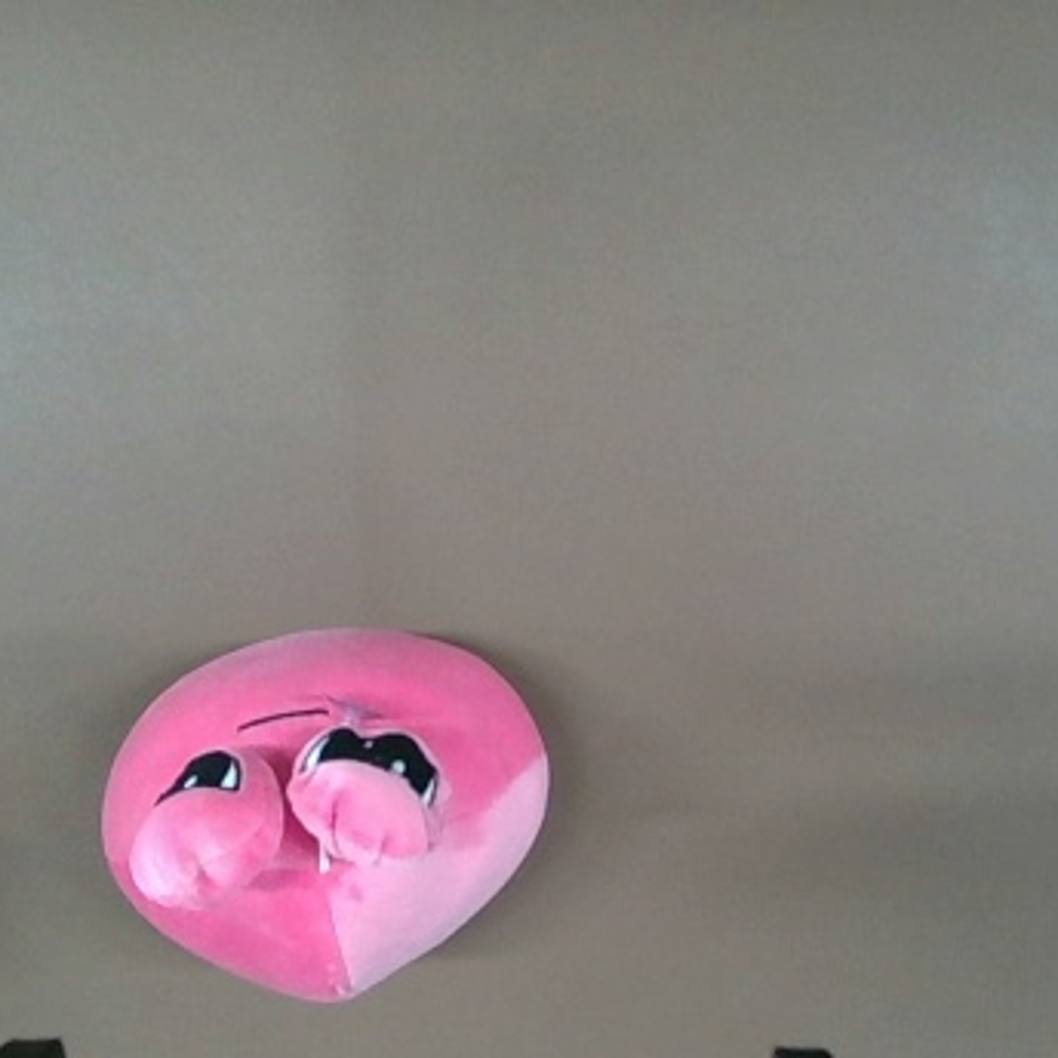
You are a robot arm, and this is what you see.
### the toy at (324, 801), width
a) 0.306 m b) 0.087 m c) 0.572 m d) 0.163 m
d

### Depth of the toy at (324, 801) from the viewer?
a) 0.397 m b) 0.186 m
a

